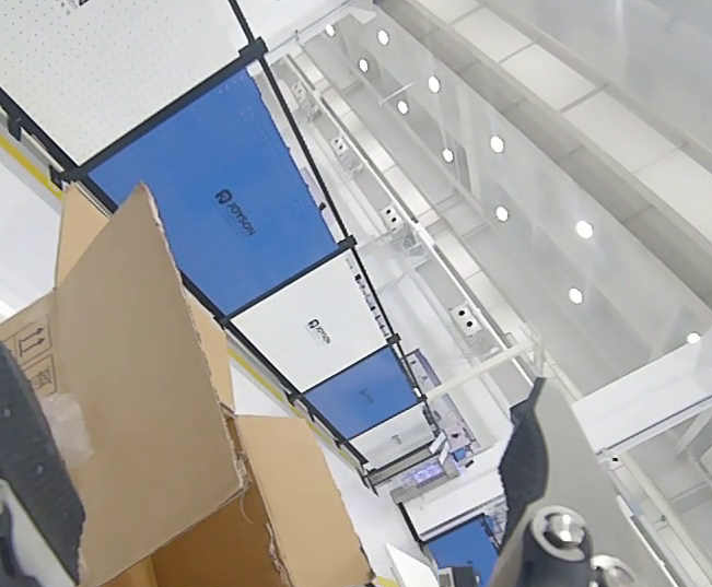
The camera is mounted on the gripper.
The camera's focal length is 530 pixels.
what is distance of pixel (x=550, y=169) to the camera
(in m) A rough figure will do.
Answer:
about 6.64 metres
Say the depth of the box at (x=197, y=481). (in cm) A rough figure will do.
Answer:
about 23 centimetres
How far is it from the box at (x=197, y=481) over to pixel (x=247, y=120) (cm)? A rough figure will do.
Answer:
about 267 centimetres
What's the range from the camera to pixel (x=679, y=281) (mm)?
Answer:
about 5705 millimetres
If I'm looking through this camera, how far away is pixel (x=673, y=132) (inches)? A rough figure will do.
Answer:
about 224 inches
